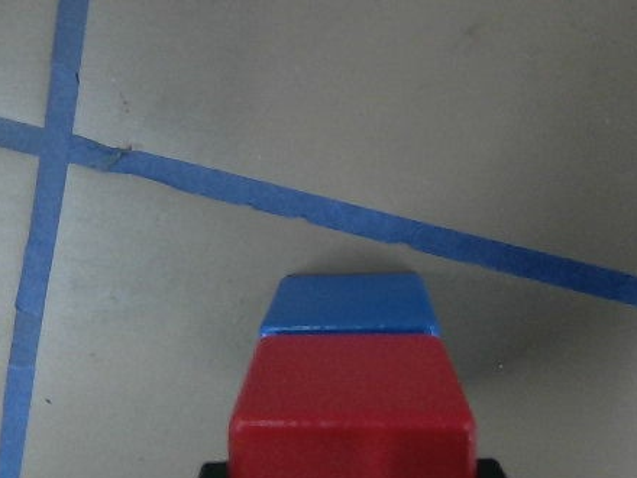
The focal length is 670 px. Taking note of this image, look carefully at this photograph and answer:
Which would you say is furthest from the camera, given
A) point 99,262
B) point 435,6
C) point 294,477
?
point 99,262

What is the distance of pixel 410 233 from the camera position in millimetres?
226

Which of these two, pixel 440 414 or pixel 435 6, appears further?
pixel 435 6

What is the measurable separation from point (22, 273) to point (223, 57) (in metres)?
0.10

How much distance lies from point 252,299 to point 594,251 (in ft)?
0.38

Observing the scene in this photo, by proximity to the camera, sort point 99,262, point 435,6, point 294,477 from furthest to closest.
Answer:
1. point 99,262
2. point 435,6
3. point 294,477

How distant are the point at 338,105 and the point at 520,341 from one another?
0.10m

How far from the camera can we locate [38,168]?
0.23 meters

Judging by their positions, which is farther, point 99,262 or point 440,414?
point 99,262

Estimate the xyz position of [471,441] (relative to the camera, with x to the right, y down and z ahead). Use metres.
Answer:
(0.030, 0.040, 0.133)

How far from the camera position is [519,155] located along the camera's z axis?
21.8cm

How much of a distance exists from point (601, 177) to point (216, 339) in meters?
0.14

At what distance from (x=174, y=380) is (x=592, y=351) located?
0.15 m

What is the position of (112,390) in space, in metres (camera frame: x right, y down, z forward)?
(-0.076, 0.056, 0.245)

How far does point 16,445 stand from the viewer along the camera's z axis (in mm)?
253

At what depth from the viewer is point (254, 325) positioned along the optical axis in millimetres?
236

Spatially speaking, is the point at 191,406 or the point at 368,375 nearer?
the point at 368,375

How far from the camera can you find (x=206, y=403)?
24.4 cm

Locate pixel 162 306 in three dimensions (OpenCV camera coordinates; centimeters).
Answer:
(-5.5, 2.4, 23.7)

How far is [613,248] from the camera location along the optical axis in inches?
8.79

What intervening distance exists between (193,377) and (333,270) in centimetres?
6.5

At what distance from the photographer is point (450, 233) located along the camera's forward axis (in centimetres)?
22.5

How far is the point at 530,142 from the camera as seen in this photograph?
0.22 meters
